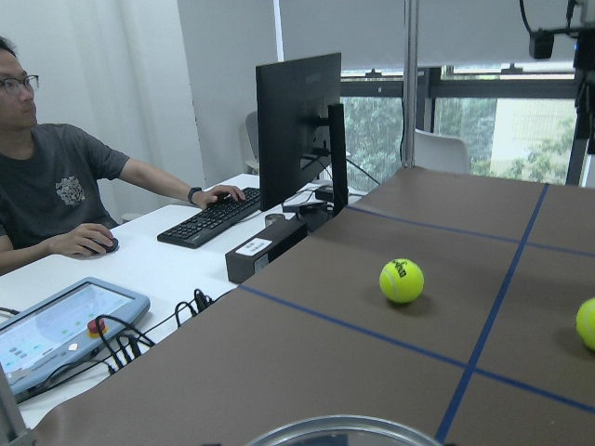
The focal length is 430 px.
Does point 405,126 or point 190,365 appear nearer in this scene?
point 190,365

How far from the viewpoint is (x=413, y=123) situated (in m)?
1.282

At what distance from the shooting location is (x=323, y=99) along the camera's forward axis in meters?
1.192

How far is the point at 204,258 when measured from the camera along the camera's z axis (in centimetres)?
109.1

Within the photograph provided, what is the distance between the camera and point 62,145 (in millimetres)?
1440

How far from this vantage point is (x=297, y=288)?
748mm

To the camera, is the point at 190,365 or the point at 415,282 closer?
the point at 190,365

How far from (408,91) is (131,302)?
927 millimetres

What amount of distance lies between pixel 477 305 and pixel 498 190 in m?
0.545

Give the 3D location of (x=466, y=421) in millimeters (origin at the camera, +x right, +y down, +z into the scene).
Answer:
(187, 218, 477)

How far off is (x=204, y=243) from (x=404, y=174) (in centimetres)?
61.8

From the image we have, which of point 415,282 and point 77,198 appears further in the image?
point 77,198

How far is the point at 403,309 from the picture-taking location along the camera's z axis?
0.675 m

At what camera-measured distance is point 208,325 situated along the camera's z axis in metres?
0.665

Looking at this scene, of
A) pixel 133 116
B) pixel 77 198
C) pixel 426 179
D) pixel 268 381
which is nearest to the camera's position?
pixel 268 381

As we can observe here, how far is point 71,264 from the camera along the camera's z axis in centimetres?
110.8

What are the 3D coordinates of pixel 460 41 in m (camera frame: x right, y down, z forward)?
(0.834, -0.939, 2.203)

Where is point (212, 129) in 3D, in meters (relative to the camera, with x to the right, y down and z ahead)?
(-0.454, -0.508, 2.303)

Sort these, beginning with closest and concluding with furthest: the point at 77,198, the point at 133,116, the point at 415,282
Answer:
the point at 415,282 → the point at 77,198 → the point at 133,116

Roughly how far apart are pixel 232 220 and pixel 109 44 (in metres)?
1.437

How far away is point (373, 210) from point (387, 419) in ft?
2.043

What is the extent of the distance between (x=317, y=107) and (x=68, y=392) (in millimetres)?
859

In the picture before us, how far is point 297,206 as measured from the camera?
1.237 meters
